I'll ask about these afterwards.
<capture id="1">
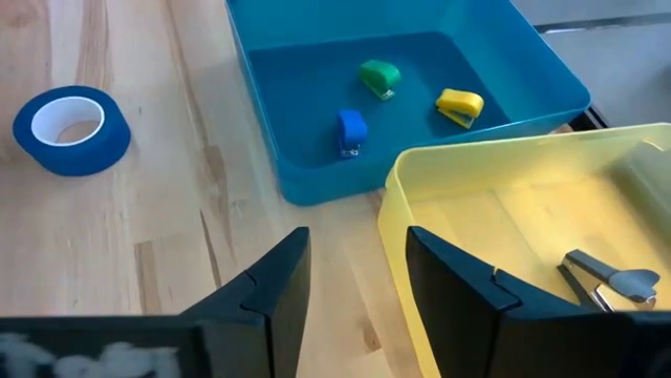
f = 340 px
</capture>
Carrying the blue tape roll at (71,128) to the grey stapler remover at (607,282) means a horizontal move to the right in the frame.
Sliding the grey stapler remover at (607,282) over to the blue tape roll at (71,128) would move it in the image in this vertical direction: up.
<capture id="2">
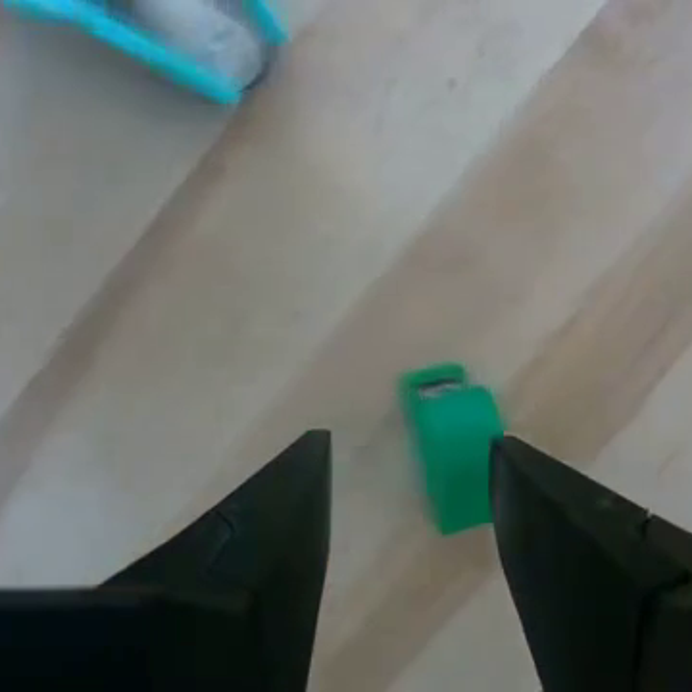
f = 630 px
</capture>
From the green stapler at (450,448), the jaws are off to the left as seen in the photo.
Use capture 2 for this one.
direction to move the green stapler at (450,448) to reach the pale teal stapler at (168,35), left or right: left
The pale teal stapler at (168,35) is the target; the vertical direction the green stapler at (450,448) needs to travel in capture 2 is up.
